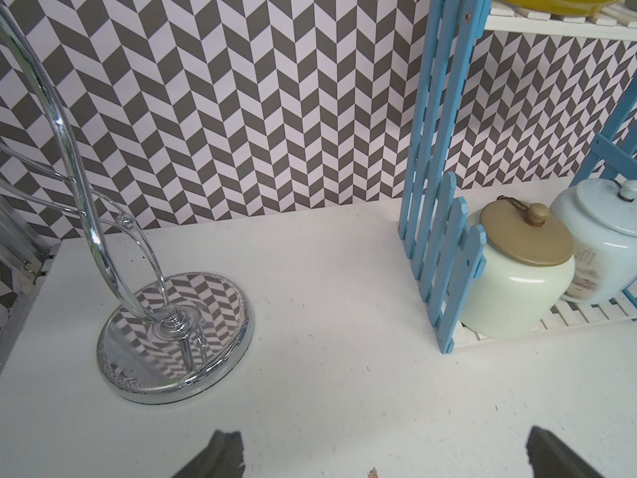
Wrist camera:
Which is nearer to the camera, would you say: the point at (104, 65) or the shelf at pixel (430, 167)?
Closer: the shelf at pixel (430, 167)
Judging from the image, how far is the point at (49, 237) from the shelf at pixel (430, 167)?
Estimated: 519 millimeters.
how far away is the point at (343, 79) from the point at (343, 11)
I get 67 millimeters.
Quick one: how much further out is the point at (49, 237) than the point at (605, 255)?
The point at (49, 237) is farther by 200 millimeters.
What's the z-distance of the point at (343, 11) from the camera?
I'd estimate 373 millimeters.
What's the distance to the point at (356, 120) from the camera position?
It's about 452 millimeters away.
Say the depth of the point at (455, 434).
Around 263 millimeters.
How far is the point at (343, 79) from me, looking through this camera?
Looks like 417 millimeters.
